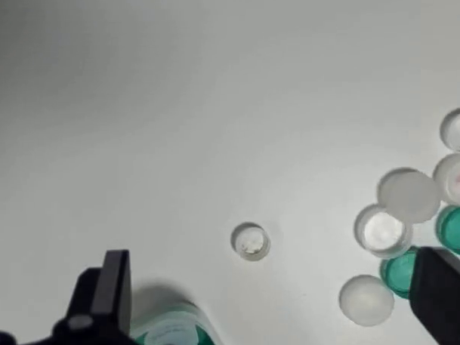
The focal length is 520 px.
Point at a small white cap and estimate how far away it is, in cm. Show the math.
Pixel: (365, 294)
Opposite edges: (347, 282), (385, 320)
Size in pixels = sqrt((385 - 347)^2 + (320 - 282)^2) = 54 px
Physical size ≈ 4.4 cm
Distance from the camera = focal length * physical size / size in pixels = 520 * 4.4 / 54 = 42.4 cm
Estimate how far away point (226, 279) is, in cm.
41.6
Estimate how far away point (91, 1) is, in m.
0.380
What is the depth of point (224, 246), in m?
0.411
